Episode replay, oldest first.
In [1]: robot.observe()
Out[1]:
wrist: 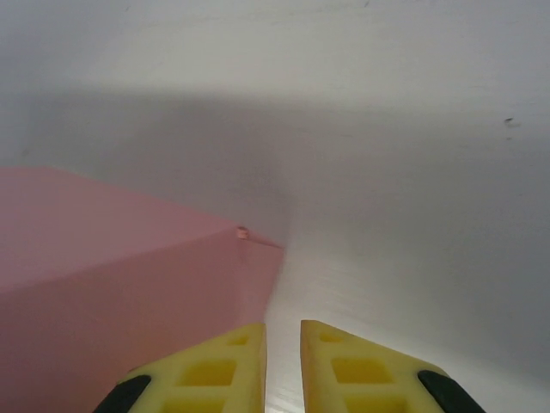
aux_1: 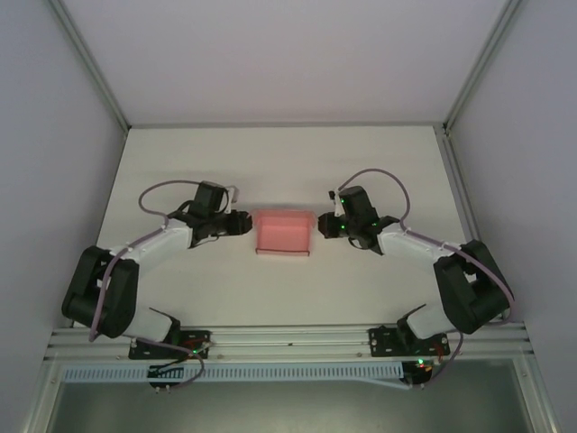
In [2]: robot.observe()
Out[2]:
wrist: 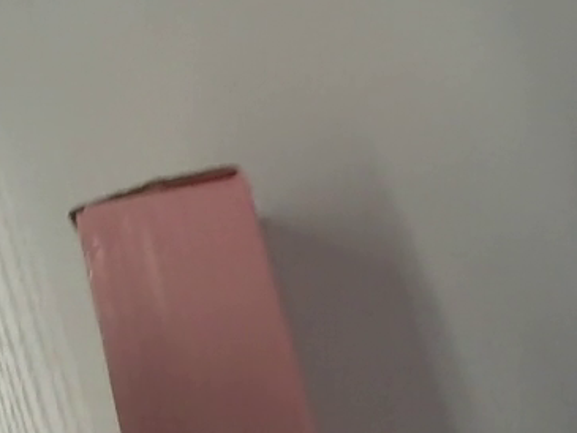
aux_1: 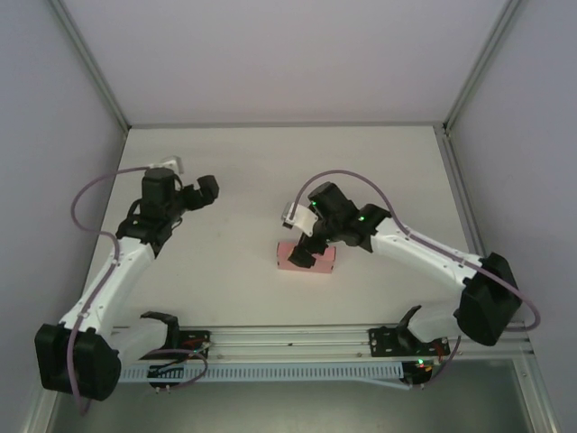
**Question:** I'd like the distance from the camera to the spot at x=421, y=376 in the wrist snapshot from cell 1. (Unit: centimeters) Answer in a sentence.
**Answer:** The spot at x=421, y=376 in the wrist snapshot from cell 1 has a depth from the camera of 6.2 cm.

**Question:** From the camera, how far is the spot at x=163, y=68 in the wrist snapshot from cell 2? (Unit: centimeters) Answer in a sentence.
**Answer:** The image puts the spot at x=163, y=68 in the wrist snapshot from cell 2 at a depth of 24.9 cm.

